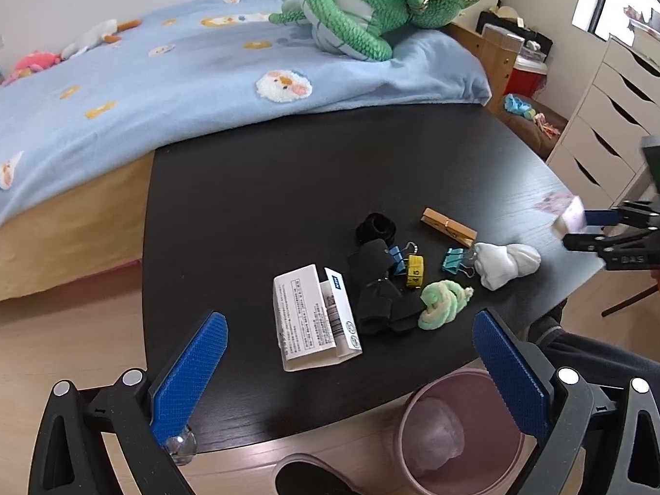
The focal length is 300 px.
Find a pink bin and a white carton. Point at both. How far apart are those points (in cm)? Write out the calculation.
Pink bin: at (458, 441), depth ≈ 44.8 cm
White carton: at (313, 314), depth ≈ 19.5 cm
Difference across the image ≈ 42.8 cm
Depth difference = 44.8 - 19.5 = 25.3 cm
Total distance = sqrt(difference across the image^2 + depth difference^2) = sqrt(42.8^2 + 25.3^2) = 49.7 cm
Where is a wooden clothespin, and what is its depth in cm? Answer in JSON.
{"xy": [461, 233], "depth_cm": 29.3}
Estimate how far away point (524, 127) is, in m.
1.145
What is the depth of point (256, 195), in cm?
31.3
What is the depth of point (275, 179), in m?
0.331
